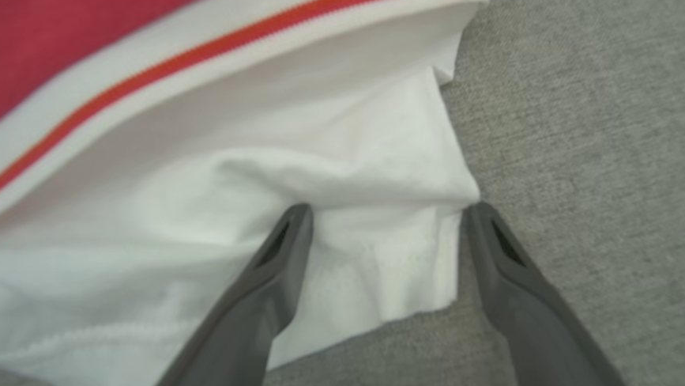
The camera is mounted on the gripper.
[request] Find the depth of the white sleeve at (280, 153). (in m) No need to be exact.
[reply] 0.10 meters.
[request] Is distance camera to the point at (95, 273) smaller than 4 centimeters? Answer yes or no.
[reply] No.
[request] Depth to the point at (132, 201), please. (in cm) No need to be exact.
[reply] 10 centimeters.
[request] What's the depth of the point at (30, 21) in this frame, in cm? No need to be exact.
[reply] 8 centimeters.
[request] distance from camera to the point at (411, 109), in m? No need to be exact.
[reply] 0.09 meters.
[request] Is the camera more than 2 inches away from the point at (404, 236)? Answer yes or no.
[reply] Yes.
